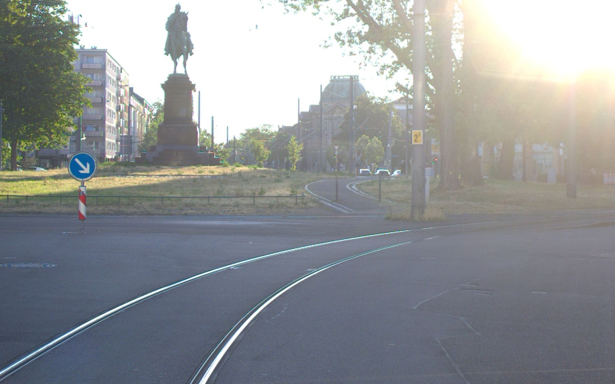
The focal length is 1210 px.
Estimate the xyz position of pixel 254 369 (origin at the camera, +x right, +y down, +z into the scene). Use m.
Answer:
(-0.39, 1.32, 9.10)

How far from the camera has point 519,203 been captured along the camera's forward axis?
146 ft

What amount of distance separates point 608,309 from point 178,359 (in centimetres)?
599

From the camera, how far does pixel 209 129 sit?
78.3 m

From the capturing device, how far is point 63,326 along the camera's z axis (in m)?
11.4

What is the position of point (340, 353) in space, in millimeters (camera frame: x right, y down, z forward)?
(272, 1329, 10056)

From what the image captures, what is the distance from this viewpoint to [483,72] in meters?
53.3

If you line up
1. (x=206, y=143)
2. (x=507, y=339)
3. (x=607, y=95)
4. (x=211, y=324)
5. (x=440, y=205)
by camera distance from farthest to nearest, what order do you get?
1. (x=206, y=143)
2. (x=607, y=95)
3. (x=440, y=205)
4. (x=211, y=324)
5. (x=507, y=339)

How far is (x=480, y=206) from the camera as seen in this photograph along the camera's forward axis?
4197cm

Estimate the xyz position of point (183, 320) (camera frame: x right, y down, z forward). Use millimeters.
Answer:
(-1238, 1273, 12106)

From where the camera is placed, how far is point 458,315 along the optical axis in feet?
41.8

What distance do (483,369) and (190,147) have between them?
68.4m

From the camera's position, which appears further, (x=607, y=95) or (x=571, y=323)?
(x=607, y=95)

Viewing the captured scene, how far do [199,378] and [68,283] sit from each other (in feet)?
22.1

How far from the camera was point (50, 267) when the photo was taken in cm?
1712

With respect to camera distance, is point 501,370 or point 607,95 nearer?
point 501,370

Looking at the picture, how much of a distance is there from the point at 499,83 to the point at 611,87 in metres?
21.3

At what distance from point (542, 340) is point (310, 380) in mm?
3228

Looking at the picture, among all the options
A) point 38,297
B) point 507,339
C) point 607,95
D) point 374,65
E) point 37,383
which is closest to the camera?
point 37,383

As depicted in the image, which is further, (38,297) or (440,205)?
(440,205)

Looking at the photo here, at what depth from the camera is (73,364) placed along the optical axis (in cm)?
931

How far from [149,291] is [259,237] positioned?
10.8 meters

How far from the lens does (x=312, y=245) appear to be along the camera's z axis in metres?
23.8
